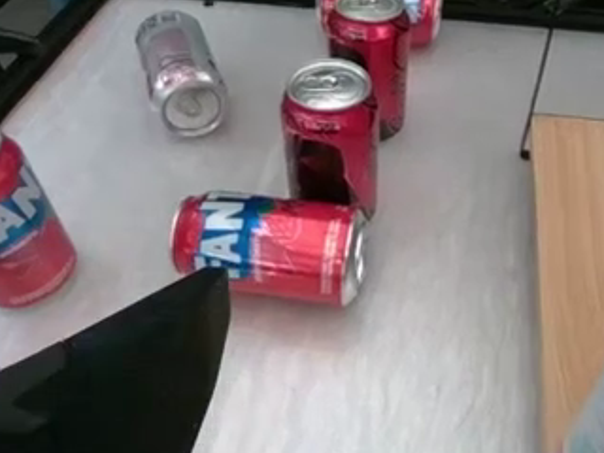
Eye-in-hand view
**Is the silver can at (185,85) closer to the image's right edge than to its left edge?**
No.

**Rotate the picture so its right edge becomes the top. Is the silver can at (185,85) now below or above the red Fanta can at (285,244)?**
Below.

